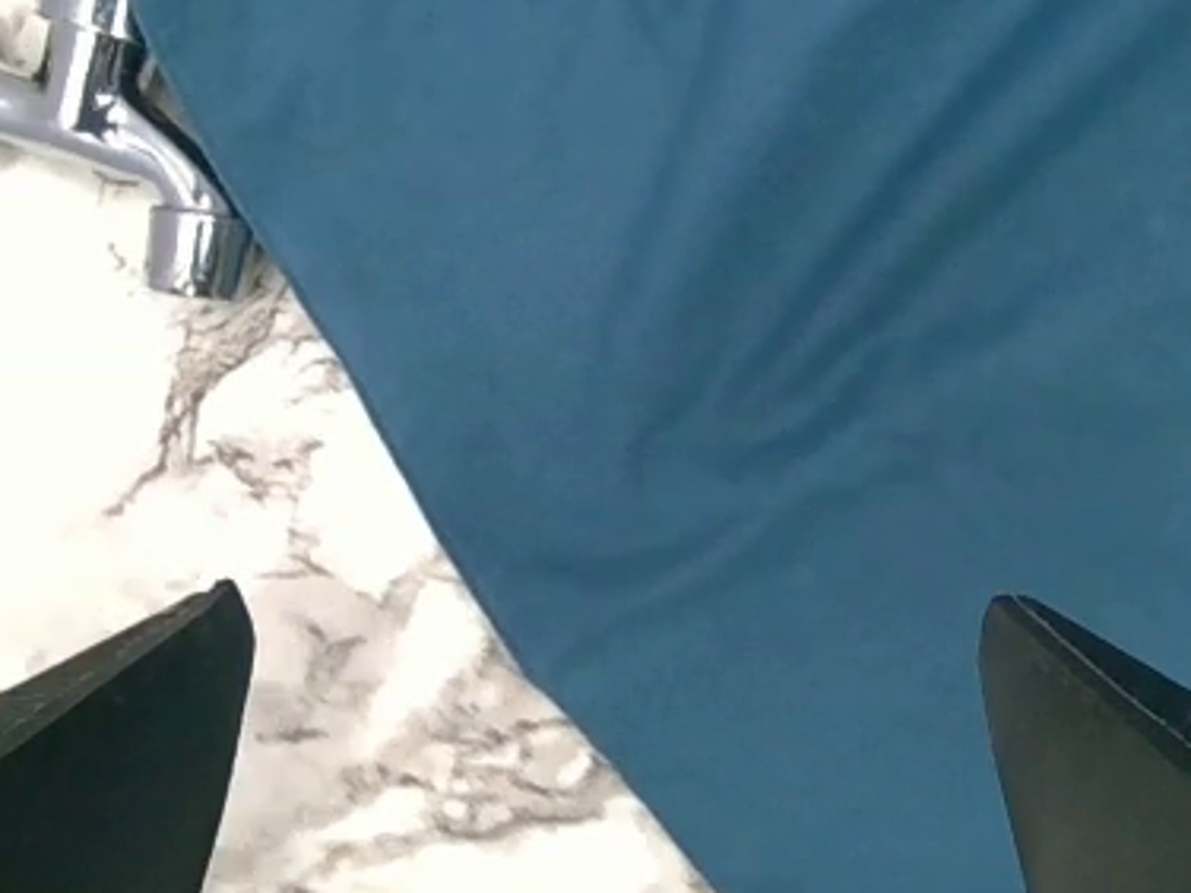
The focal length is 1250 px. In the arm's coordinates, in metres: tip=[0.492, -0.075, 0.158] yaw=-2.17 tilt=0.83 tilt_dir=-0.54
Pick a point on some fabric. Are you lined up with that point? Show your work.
Fabric: at (866, 166)
Going straight down, the gripper lands at: (680, 524)
Offset right in the image ≈ 0.040 m
Offset up in the image ≈ 0.077 m
Image right, in the arm's axes = (cos(yaw), sin(yaw)) = (cos(-2.17), sin(-2.17)) = (-0.564, -0.826)
Image up, in the arm's axes = (-sin(yaw), cos(yaw)) = (0.826, -0.564)
Move = offset right × image right + offset up × image up = 0.040 × (-0.564, -0.826) + 0.077 × (0.826, -0.564) = (0.041, -0.076) m
New position = tip + move = (0.492, -0.075) + (0.041, -0.076) = (0.533, -0.151) m
Distance to move = √(0.041² + (-0.076)²) = 0.086 m
Lined up (within 0.02 m)? 0.086 ≥ 0.02, so no
